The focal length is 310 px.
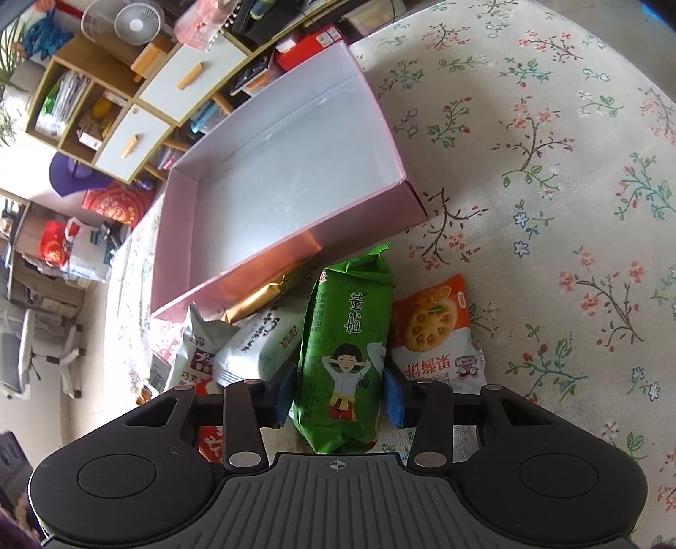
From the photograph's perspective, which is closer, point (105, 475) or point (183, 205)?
point (105, 475)

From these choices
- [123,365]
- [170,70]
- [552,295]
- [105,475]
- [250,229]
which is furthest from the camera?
[170,70]

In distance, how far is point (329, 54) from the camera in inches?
9.46

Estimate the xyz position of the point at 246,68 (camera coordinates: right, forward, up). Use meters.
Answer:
(-0.324, 0.869, 0.784)

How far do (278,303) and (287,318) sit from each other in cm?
1.8

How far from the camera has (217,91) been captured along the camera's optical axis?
35.52 inches

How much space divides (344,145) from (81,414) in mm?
2310

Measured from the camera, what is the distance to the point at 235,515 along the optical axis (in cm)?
4.1

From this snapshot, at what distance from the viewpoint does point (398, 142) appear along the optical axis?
21.9cm

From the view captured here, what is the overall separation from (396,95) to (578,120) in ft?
0.501

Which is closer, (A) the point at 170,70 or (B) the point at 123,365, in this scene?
(B) the point at 123,365

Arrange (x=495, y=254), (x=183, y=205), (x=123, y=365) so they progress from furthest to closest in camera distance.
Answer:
(x=123, y=365)
(x=183, y=205)
(x=495, y=254)

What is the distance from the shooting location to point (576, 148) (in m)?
0.141

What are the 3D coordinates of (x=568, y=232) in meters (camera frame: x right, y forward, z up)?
(0.127, 0.140, 0.033)

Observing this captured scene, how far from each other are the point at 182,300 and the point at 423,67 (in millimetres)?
292

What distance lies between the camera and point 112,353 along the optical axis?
16.44 inches

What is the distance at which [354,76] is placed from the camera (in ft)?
0.866

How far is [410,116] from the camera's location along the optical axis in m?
0.218

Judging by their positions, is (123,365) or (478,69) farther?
(123,365)

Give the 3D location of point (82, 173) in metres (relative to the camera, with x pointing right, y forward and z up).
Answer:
(-1.136, 0.978, 0.522)

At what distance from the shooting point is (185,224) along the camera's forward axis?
32.8 centimetres

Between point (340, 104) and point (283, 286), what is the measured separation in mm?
195

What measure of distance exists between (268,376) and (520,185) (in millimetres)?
186
